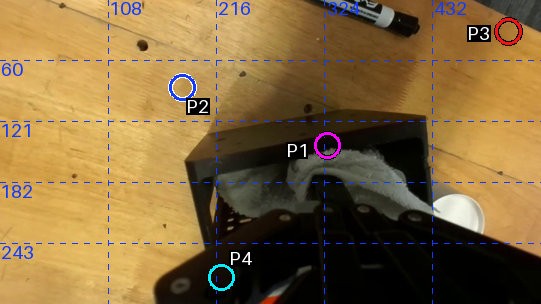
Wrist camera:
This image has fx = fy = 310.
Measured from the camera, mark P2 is 28.1 cm away.
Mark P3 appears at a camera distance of 30.6 cm.
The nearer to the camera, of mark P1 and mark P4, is mark P4.
